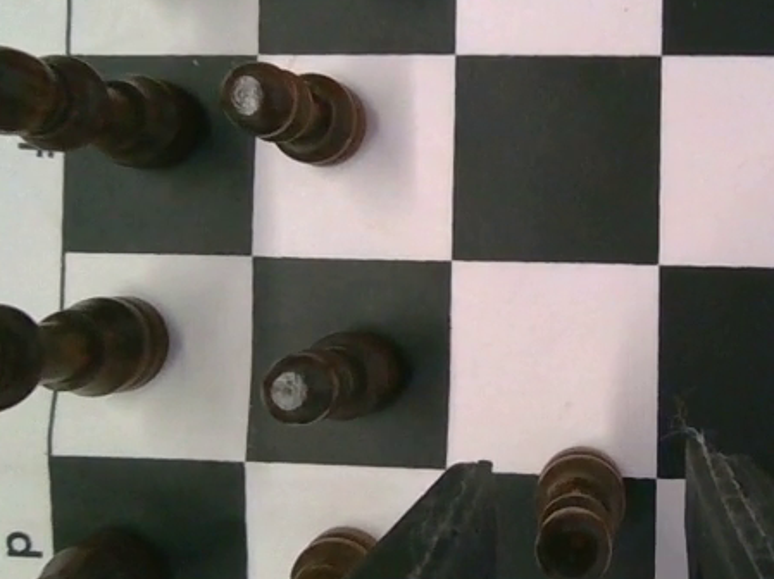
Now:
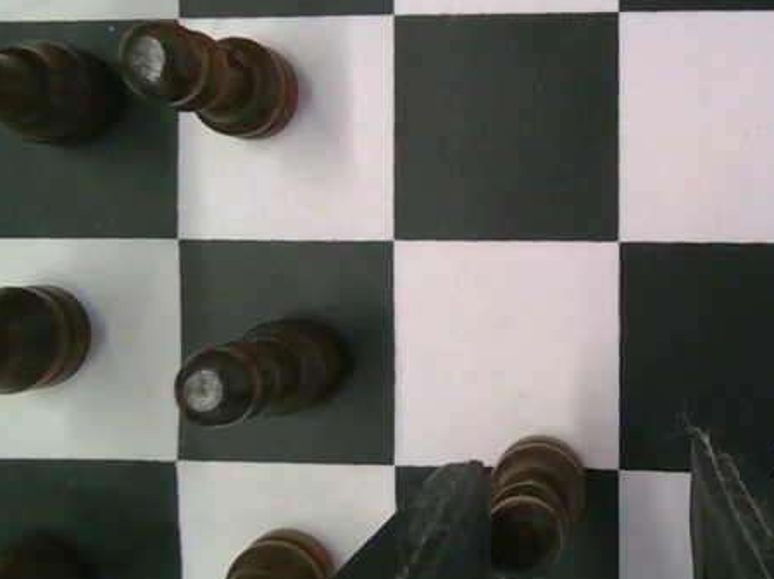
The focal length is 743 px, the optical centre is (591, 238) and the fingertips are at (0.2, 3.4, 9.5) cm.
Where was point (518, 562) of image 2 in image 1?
[571, 569]
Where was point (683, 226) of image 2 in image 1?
[718, 252]
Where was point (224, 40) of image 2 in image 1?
[304, 76]
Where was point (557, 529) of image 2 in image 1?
[606, 539]
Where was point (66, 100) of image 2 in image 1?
[158, 129]
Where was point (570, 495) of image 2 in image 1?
[613, 504]
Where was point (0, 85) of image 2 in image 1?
[108, 116]
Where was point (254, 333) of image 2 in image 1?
[324, 343]
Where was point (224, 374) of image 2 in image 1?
[308, 376]
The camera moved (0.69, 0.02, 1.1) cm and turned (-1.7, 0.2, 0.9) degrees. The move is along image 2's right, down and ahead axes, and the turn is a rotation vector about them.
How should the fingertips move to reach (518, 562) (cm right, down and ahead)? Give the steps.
In image 1: (571, 569)
Lens distortion: small
Corrected for the turn = (571, 569) rotated by (1.7, -0.2, -0.9) degrees = (574, 543)
Shift in x = 574 - 518 = 56 px
Pixels from centre = 574 - 591 = -17 px
Depth = (focal length * move right - pixels from centre * move ahead) / shift = (743 * 0.69 - (-17) * 1.1) / 56 = (512.67 - (-18.7)) / 56 = 531.37 / 56 = 9.5 cm
Right of the camera = (x - centre x) * depth / focal length = (518 - 591) * 9.5 / 743 = -0.9 cm
Down from the camera = (y - centre y) * depth / focal length = (562 - 238) * 9.5 / 743 = 4.1 cm
Offset = (right, down, depth) - fingertips = (-0.9, 4.1, 9.5) - (0.2, 3.4, 9.5) = (-1.1, 0.7, 0.0) cm
Between the fingers? yes
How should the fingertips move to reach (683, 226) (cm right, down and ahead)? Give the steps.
In image 1: (718, 252)
Lens distortion: small
Corrected for the turn = (718, 252) rotated by (1.7, -0.2, -0.9) degrees = (715, 228)
Shift in x = 715 - 683 = 32 px
Pixels from centre = 715 - 591 = 124 px
Depth = (focal length * move right - pixels from centre * move ahead) / shift = (743 * 0.69 - 124 * 1.1) / 32 = (512.67 - 136.4) / 32 = 376.27 / 32 = 11.8 cm
Right of the camera = (x - centre x) * depth / focal length = (683 - 591) * 11.8 / 743 = 1.5 cm
Down from the camera = (y - centre y) * depth / focal length = (226 - 238) * 11.8 / 743 = -0.2 cm
Offset = (right, down, depth) - fingertips = (1.5, -0.2, 11.8) - (0.2, 3.4, 9.5) = (1.3, -3.6, 2.3) cm
Between the fingers? no
